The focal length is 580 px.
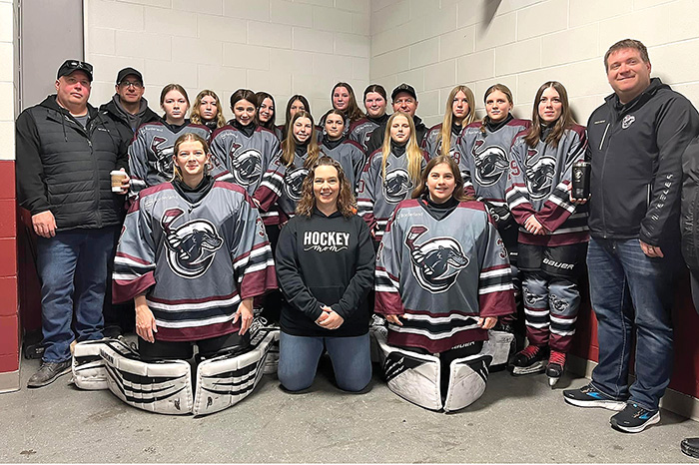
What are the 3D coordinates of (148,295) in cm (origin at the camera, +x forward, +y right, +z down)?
(271, -94, 30)

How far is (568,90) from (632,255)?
1203 millimetres

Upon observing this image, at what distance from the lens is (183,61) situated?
15.0 ft

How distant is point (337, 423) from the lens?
2.56 metres

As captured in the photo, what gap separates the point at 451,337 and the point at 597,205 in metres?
0.93

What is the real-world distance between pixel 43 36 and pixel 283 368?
2.96 m

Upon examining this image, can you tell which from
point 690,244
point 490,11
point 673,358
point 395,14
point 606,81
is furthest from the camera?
point 395,14

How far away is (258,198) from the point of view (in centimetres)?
370

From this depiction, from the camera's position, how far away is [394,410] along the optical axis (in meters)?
2.71

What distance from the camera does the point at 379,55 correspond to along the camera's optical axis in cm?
523

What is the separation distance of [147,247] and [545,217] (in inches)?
78.9

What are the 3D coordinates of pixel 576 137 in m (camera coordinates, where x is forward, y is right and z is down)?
(3.04, 1.19, -0.50)

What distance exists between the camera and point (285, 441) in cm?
239

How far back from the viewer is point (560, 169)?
3064mm

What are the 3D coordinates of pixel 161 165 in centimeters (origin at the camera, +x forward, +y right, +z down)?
(356, -115, -41)

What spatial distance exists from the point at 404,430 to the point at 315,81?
345cm

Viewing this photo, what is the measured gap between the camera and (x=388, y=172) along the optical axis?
3.56 meters

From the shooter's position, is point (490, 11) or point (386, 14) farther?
point (386, 14)

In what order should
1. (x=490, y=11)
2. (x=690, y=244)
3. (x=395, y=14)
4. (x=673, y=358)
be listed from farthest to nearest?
(x=395, y=14) > (x=490, y=11) > (x=673, y=358) > (x=690, y=244)

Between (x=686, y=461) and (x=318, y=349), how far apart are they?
163cm

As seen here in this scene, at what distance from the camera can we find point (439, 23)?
176 inches

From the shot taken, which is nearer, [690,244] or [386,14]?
[690,244]
